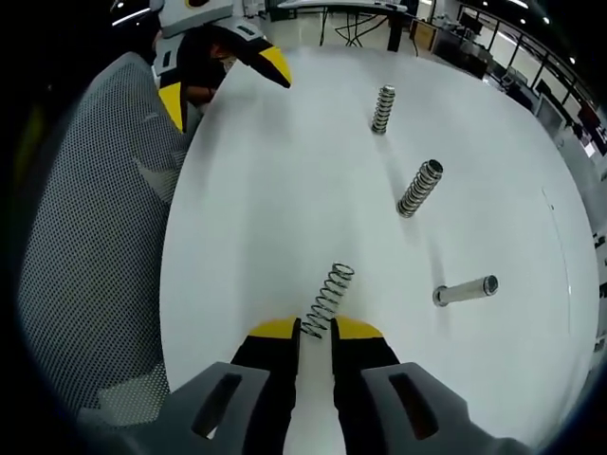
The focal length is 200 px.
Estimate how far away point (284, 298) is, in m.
0.134
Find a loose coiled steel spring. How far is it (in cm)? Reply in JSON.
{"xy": [329, 296], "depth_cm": 13.3}
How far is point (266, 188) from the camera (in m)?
0.169
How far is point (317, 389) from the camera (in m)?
0.108
